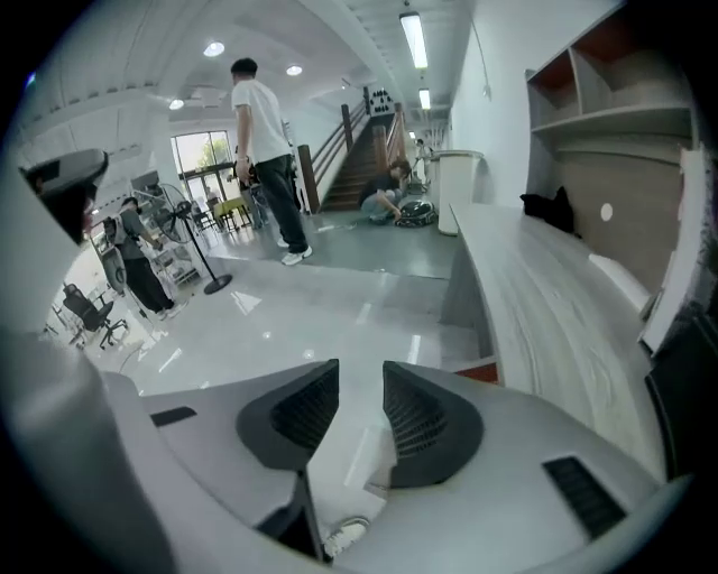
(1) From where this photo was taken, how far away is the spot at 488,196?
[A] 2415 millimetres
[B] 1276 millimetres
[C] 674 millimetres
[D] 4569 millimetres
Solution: B
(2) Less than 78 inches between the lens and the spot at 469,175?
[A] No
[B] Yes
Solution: B
